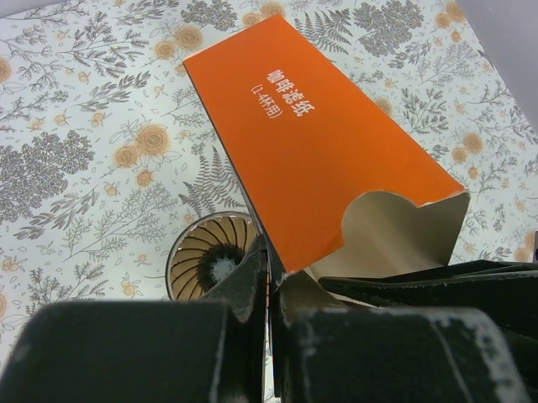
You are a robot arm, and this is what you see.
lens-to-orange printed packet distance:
98 millimeters
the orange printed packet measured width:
54 millimeters
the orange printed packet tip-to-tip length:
133 millimeters
